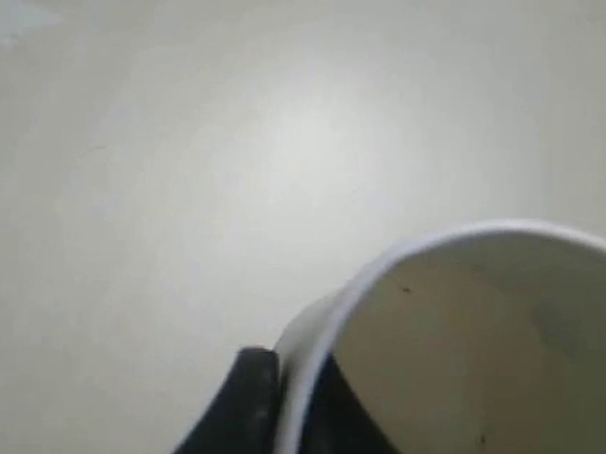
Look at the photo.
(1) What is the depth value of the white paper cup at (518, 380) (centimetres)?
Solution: That's 15.2 centimetres.
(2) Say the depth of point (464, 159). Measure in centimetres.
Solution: It's about 25.2 centimetres away.
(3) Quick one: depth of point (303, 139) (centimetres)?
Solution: Its depth is about 24.0 centimetres.
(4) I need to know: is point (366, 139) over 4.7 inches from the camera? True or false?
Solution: True
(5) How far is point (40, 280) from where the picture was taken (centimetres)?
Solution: The camera is 19.6 centimetres from point (40, 280).
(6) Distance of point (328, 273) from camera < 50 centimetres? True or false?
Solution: True
